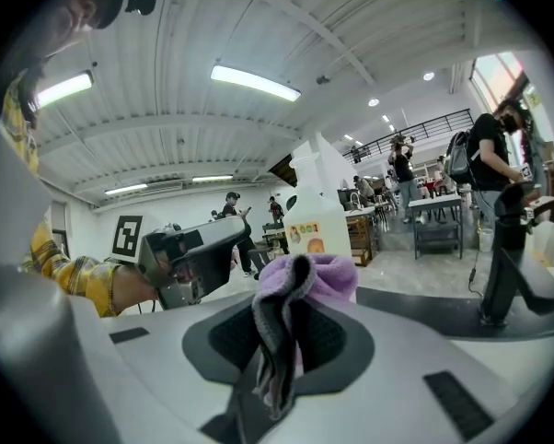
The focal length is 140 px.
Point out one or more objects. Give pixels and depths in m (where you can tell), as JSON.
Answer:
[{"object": "soap dispenser", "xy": [316, 222], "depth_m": 0.219}, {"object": "cloth", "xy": [291, 295]}]

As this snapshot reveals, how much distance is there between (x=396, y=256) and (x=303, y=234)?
7.646ft

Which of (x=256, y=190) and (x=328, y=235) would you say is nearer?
(x=328, y=235)

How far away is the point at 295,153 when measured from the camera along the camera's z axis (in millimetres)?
3428

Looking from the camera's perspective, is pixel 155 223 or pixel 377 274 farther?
pixel 155 223

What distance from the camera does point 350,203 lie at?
2.876 meters

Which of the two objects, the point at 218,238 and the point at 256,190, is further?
the point at 256,190

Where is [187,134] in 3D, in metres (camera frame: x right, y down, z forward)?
(-1.665, -1.627, 2.084)

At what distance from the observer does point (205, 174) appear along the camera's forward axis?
3.759m

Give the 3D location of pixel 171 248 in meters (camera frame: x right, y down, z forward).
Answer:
(-0.125, 0.031, 0.142)

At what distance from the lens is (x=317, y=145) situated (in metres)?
2.601

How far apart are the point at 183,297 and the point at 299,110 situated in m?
3.067

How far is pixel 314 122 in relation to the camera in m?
2.494

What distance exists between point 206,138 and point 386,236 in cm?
381.6

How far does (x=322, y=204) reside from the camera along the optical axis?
22.1 cm

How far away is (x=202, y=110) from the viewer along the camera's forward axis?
1.688 meters

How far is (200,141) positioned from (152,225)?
3.123 meters

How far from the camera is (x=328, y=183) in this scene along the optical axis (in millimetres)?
2606
